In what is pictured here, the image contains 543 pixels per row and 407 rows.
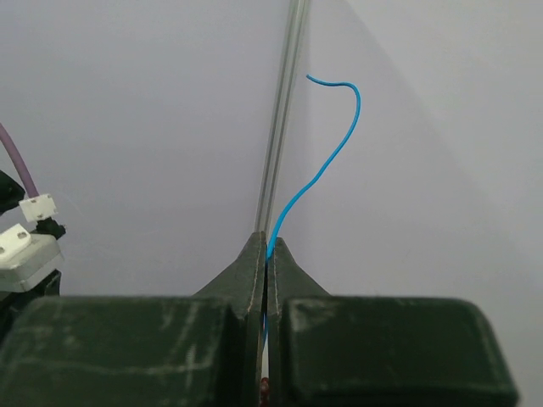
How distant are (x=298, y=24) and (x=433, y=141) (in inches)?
15.86

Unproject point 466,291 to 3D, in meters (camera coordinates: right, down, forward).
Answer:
(0.324, 0.147, 0.551)

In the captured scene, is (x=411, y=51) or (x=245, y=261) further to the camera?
(x=411, y=51)

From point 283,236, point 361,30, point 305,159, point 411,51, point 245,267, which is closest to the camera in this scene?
point 245,267

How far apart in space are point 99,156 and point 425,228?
602 millimetres

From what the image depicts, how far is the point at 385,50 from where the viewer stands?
2.054 feet

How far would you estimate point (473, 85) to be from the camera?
53.0cm

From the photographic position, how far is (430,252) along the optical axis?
592 mm

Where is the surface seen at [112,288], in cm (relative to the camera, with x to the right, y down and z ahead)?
(-33.9, 18.1, 69.7)

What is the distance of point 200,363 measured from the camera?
1.29 inches

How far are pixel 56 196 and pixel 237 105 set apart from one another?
1.308 feet

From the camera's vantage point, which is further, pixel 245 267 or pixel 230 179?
pixel 230 179

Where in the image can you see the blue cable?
[320,173]

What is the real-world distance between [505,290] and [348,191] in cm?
32.5

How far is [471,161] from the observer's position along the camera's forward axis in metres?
0.539

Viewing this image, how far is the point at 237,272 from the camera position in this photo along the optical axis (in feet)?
0.324

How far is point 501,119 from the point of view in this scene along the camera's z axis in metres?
0.505

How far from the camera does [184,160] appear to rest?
70.2cm
